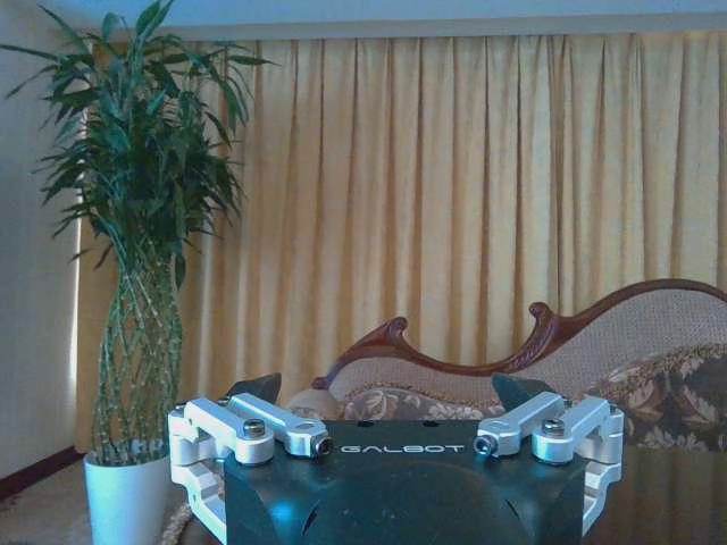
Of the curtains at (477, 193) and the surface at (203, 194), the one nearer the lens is the surface at (203, 194).
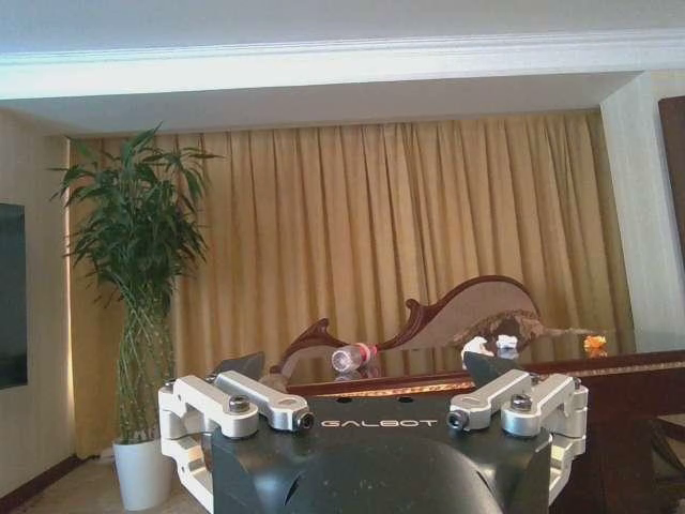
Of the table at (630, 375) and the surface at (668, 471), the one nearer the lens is the table at (630, 375).
